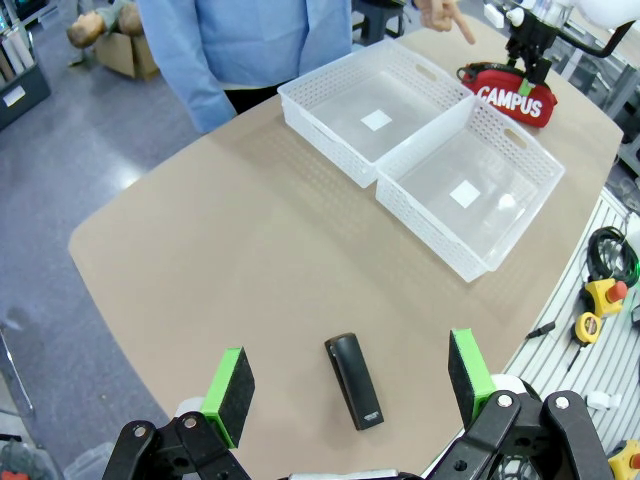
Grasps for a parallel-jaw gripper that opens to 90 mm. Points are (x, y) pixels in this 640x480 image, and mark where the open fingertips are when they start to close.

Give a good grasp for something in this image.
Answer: [[332, 387], [372, 373]]

